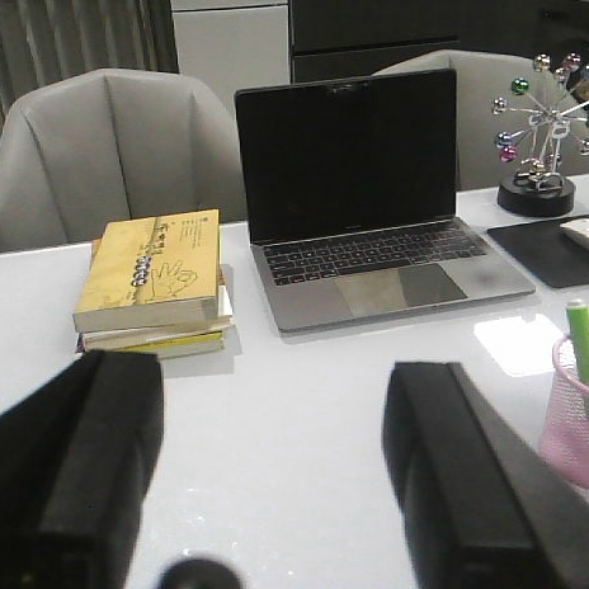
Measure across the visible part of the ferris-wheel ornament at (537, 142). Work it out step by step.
True size: about 22.1 cm
Opposite edges: (515, 211), (567, 54)
Size in pixels = sqrt((567 - 515)^2 + (211 - 54)^2) = 165 px
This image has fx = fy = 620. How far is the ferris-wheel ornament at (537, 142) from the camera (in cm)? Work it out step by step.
Distance = focal length * true size / size in pixels = 620 * 22.1 / 165 = 83.0 cm
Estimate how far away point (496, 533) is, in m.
0.073
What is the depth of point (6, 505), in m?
0.071
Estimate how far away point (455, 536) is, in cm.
7.4
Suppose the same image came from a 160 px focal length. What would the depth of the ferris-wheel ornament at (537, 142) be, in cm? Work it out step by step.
Distance = focal length * true size / size in pixels = 160 * 22.1 / 165 = 21.4 cm
